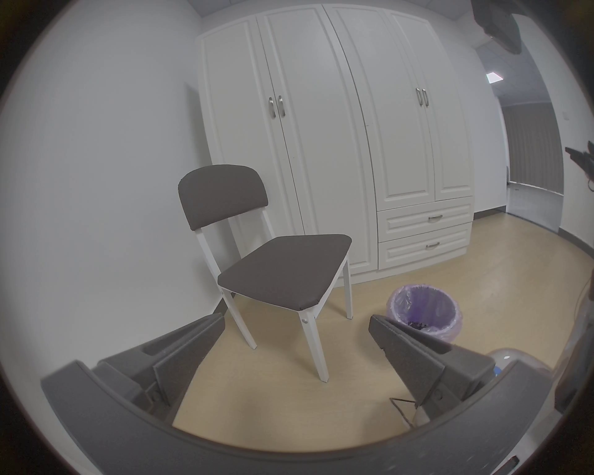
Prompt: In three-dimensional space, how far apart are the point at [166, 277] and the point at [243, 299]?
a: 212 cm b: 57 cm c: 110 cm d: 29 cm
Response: b

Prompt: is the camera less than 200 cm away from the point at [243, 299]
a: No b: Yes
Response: b

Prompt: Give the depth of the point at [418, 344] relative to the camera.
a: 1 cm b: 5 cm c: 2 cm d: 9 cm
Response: b

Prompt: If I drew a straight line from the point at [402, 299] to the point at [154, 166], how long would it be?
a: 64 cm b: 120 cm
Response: b

